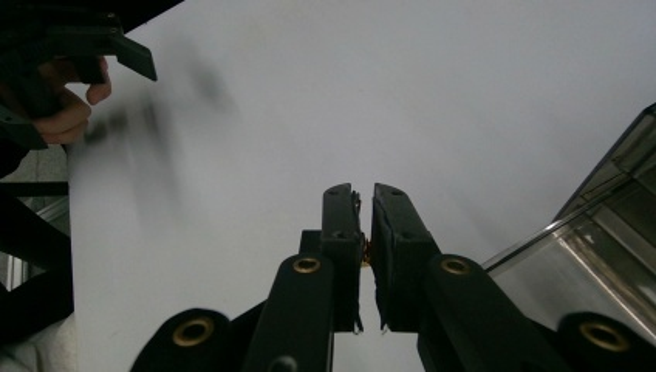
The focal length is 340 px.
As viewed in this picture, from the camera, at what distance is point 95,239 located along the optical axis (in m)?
0.29

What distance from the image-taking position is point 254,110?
12.24 inches

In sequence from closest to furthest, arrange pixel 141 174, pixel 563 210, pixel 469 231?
pixel 563 210, pixel 469 231, pixel 141 174

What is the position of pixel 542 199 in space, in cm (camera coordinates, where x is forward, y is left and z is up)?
(20.0, -12.9, -0.7)

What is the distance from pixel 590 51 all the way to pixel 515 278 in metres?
0.17

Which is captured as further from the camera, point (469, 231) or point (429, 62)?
point (429, 62)

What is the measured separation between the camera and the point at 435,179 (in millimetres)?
226

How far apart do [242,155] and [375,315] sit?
0.17 m

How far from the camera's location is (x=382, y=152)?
0.25 m

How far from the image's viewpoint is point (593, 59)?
0.23m

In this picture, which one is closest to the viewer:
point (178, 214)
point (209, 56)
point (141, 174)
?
point (178, 214)

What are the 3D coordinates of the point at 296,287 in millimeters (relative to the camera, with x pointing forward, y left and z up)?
(65, 6, -19)

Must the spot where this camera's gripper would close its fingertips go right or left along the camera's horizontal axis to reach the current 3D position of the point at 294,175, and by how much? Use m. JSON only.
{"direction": "left", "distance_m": 0.034}

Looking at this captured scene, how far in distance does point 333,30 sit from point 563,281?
0.28 m

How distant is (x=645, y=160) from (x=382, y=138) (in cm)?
15.4

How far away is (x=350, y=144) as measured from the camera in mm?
261

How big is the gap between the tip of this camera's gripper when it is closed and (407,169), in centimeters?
13.4

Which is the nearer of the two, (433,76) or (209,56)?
(433,76)

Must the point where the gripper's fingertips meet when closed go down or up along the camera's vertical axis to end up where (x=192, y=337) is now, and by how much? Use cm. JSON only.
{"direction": "down", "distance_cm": 1.7}

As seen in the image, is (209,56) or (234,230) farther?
(209,56)

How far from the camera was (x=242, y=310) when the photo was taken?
22.5 centimetres

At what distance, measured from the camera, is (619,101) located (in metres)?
0.21

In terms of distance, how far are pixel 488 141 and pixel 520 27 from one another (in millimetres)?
111

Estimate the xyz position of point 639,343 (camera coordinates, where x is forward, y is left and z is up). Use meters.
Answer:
(0.052, -0.049, -0.024)

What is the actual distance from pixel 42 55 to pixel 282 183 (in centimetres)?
21.1

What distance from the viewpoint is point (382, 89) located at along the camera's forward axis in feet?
0.91

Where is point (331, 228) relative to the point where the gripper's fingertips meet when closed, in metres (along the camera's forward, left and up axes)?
(-0.031, 0.008, -0.002)
